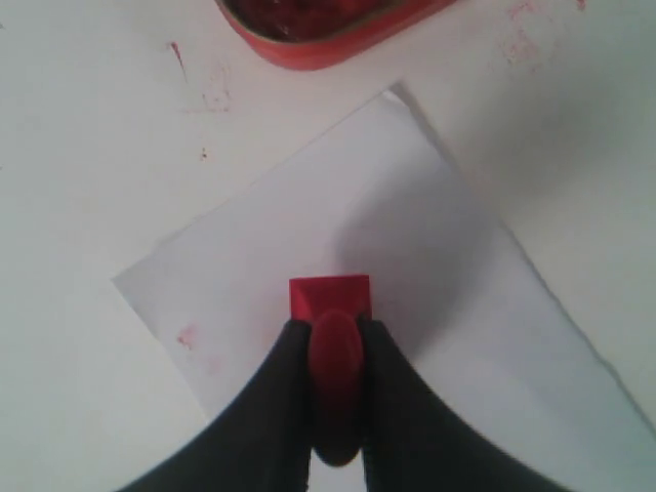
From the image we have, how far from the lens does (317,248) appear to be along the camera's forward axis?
0.158m

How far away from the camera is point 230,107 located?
6.51 inches

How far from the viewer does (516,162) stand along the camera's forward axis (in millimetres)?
158

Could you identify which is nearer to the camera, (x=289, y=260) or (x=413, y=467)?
(x=413, y=467)

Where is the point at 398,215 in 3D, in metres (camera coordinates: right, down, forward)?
(0.023, -0.002, 0.158)

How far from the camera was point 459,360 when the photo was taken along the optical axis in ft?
0.499

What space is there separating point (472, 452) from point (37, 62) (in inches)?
6.95

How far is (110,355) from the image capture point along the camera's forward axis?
158 millimetres

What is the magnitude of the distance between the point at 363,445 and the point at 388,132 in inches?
3.76

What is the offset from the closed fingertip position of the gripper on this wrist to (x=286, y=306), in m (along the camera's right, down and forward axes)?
(-0.014, -0.006, 0.037)

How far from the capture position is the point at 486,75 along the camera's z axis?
0.532ft

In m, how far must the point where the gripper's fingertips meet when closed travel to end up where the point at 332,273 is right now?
0.041

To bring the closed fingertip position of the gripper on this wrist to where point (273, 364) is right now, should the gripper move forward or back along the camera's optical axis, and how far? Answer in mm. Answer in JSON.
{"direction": "back", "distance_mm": 26}

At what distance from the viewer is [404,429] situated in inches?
2.89

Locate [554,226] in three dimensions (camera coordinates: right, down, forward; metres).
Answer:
(0.070, 0.001, 0.155)

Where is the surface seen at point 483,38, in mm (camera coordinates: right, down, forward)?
(50, -59, 164)

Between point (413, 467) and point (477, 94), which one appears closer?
point (413, 467)

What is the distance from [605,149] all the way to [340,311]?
0.331 feet

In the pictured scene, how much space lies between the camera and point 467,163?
0.522 ft

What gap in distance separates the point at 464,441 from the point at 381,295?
8.5 centimetres

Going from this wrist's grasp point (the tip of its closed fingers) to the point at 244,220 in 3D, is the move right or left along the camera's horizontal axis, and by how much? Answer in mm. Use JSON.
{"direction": "left", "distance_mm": 28}

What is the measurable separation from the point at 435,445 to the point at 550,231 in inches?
4.15

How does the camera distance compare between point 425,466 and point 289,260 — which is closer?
point 425,466

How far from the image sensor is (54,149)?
0.167 m

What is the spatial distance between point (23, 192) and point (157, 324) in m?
0.062
